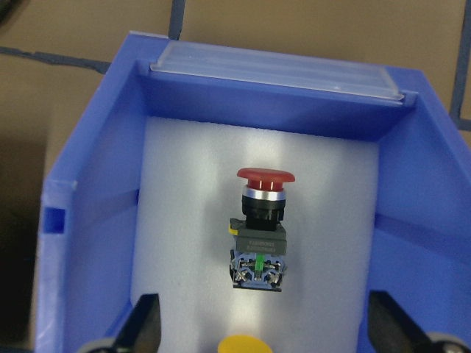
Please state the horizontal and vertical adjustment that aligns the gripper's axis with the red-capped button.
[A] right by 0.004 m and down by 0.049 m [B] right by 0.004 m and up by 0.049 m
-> B
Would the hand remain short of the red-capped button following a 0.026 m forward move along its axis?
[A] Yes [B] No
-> A
